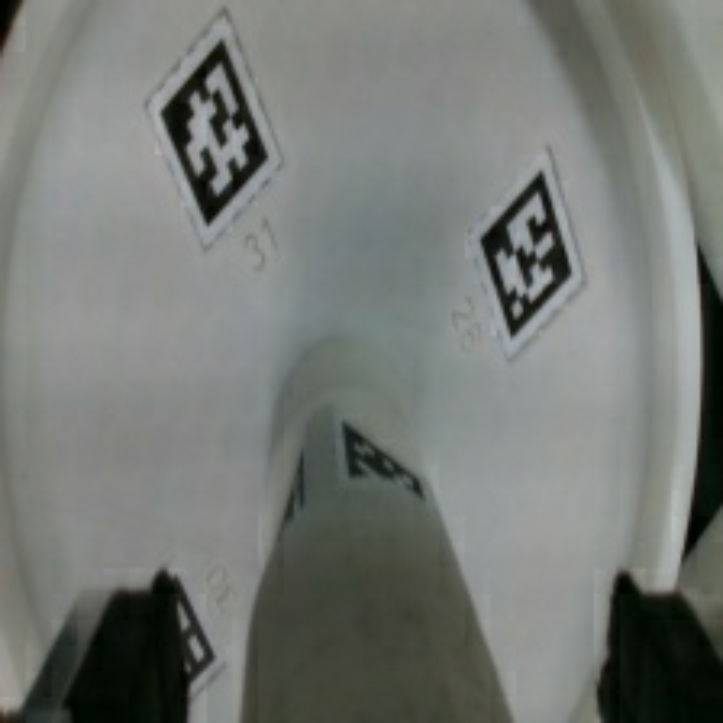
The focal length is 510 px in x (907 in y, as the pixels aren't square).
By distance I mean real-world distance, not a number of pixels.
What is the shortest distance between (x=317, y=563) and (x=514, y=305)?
0.096 metres

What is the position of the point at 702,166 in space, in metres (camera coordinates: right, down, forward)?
(0.091, -0.029, 0.138)

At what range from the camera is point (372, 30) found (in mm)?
133

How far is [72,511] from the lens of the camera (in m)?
0.147

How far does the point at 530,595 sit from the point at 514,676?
1.7cm

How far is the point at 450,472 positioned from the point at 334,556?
8.9 centimetres

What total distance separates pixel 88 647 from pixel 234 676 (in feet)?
0.311

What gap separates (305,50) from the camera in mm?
132

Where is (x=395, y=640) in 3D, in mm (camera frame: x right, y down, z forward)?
(4, 21, 66)

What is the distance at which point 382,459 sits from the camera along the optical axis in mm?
99

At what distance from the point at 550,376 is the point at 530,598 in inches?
1.66

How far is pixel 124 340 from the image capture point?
141mm

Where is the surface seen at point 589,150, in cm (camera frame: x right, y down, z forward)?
(6.2, -3.2, 14.1)

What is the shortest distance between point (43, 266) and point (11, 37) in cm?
3.3

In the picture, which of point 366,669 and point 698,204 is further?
point 698,204

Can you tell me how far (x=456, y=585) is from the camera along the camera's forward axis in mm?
82

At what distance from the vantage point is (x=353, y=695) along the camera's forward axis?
61 millimetres

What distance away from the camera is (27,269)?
135 millimetres

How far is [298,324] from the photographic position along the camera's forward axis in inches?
5.68

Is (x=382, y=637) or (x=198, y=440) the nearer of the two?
(x=382, y=637)

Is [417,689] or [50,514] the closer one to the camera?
[417,689]
